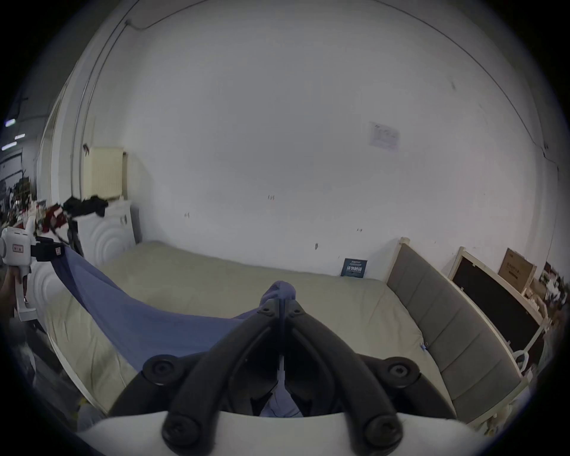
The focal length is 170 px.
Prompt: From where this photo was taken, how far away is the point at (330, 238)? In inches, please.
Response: That's 42.9 in.

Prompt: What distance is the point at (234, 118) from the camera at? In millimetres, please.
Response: That's 910 mm.

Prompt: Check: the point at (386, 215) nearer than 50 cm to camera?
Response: No.

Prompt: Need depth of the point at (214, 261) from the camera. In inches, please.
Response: It's 43.2 in away.

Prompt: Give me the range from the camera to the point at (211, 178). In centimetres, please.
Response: Estimated at 104.1 cm.

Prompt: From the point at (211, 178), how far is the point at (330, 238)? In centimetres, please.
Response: Roughly 89.7 cm in a straight line.

